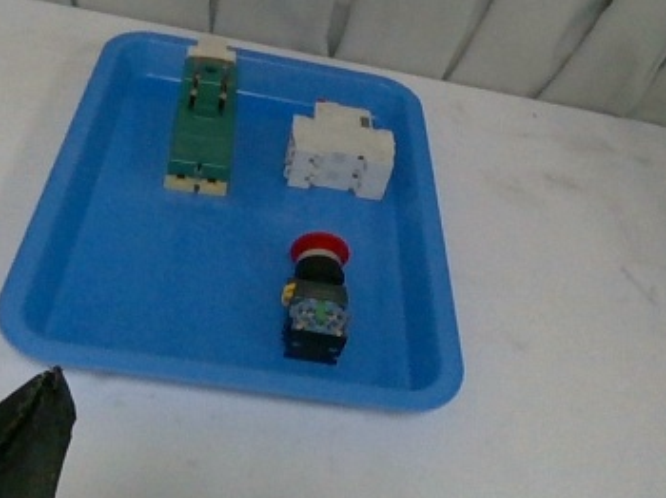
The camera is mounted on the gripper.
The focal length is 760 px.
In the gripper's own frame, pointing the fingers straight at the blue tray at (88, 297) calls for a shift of 0.133 m left and 0.197 m down.
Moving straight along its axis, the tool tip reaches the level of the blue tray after 0.292 m.
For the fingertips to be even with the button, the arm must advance 0.287 m.
